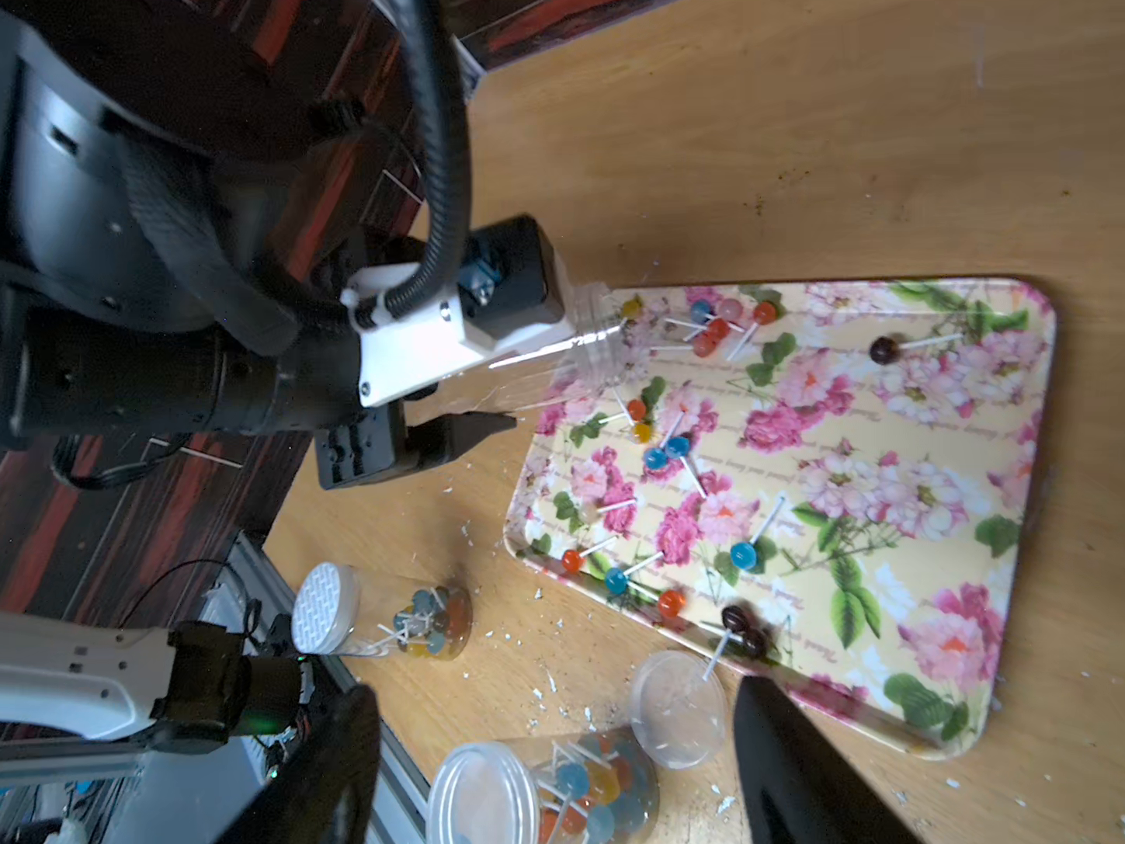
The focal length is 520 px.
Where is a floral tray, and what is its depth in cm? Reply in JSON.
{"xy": [891, 450], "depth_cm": 26.8}
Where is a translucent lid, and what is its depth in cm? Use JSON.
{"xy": [679, 706], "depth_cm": 29.1}
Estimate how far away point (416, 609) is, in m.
0.39
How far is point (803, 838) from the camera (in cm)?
7.0
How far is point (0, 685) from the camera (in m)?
0.34
